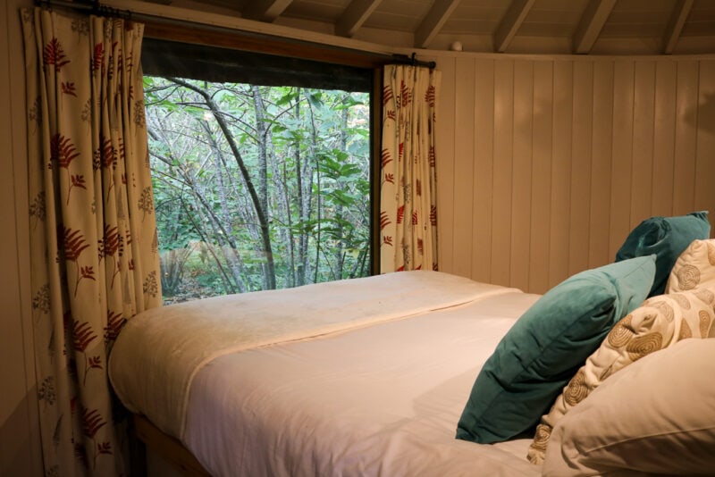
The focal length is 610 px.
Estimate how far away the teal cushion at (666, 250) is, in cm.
194.0
